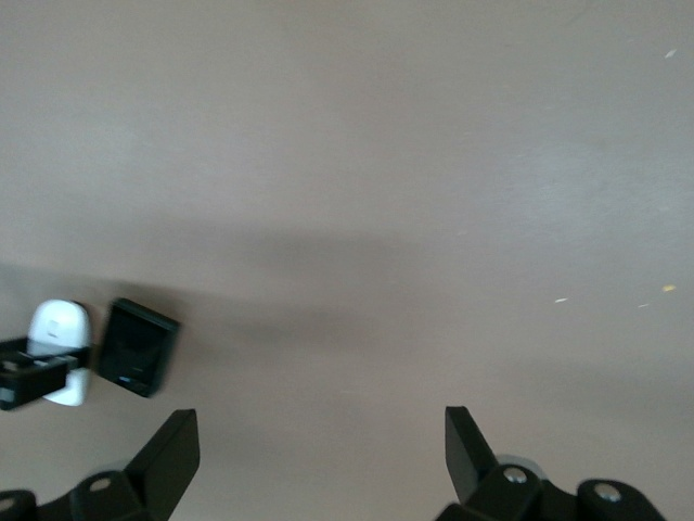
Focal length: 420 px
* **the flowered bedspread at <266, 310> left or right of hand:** Flowered bedspread not found.
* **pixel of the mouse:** <56, 331>
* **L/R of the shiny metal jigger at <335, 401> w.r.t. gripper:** Shiny metal jigger not found.
